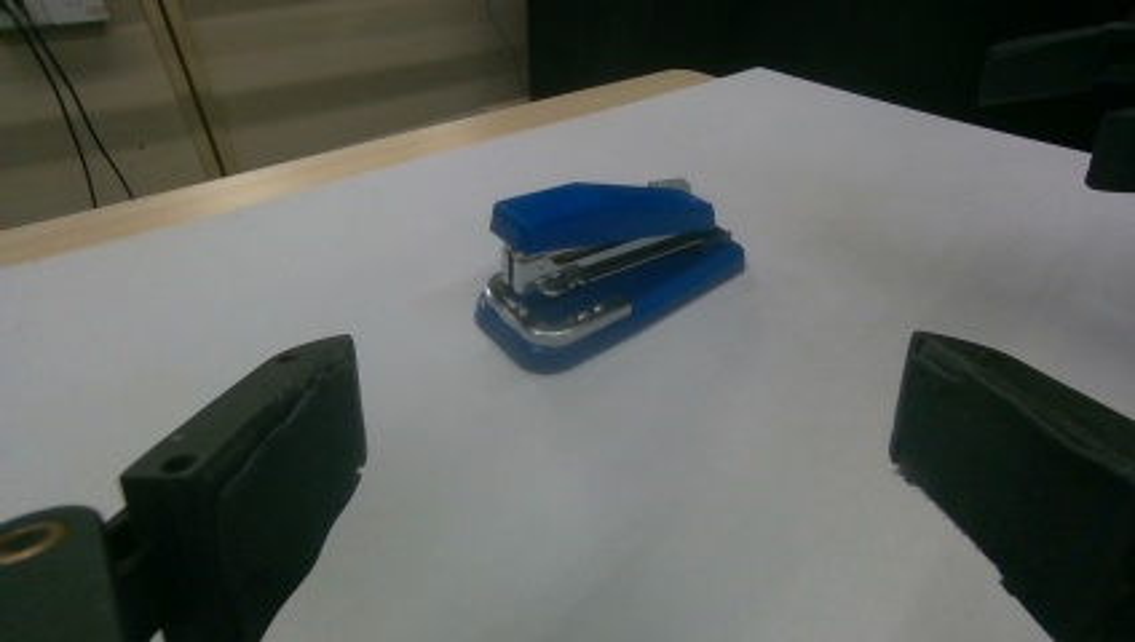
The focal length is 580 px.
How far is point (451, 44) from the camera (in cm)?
156.6
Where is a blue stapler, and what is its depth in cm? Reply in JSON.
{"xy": [617, 247], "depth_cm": 25.1}
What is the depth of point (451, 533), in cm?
17.7
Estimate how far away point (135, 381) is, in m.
0.224
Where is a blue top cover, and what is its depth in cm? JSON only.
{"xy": [582, 215], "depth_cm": 22.5}
